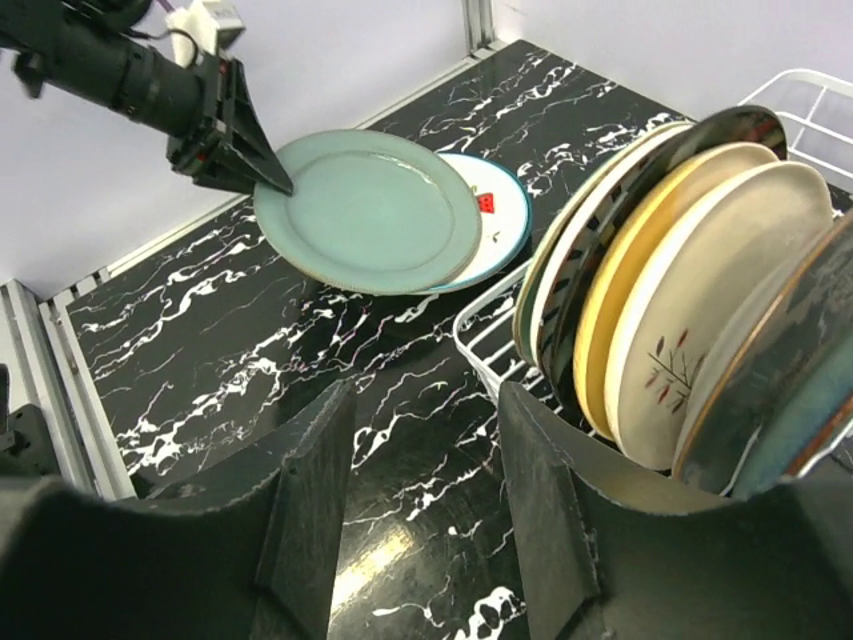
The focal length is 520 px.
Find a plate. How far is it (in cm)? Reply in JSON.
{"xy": [380, 219], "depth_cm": 51.3}
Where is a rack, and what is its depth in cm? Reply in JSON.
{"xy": [813, 103], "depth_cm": 48.9}
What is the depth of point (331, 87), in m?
0.73
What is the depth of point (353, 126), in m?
0.74
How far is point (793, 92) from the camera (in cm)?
49.8
